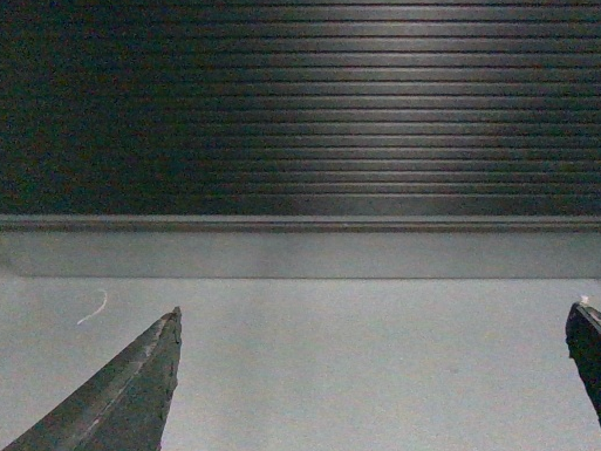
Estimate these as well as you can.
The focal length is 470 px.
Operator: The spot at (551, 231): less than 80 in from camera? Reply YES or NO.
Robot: YES
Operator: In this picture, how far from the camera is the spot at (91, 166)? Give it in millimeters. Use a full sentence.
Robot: Along the camera's viewing axis, the spot at (91, 166) is 825 mm out.
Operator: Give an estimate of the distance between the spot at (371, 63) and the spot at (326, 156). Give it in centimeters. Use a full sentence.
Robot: The Euclidean distance from the spot at (371, 63) to the spot at (326, 156) measures 16.9 cm.
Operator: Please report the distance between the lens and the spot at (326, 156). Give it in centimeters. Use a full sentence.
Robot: Relative to the camera, the spot at (326, 156) sits at a depth of 80.3 cm.
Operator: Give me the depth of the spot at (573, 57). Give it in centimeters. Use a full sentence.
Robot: Looking through the camera, the spot at (573, 57) is about 70.3 cm away.
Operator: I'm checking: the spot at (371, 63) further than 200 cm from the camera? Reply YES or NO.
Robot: NO
